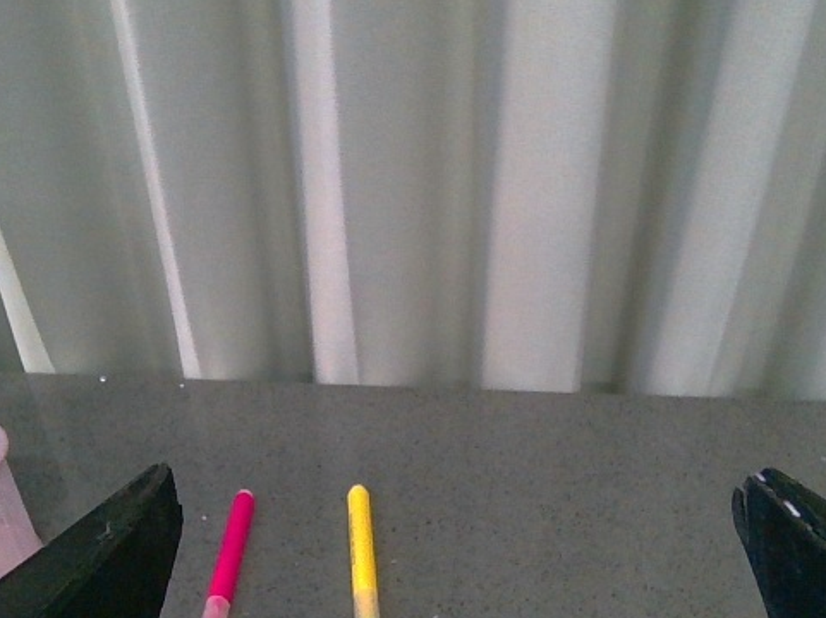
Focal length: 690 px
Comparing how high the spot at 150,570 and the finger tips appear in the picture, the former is lower.
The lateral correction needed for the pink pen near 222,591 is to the left.
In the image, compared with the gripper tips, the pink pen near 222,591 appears lower.
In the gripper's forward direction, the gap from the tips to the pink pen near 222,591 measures 21.6 cm.
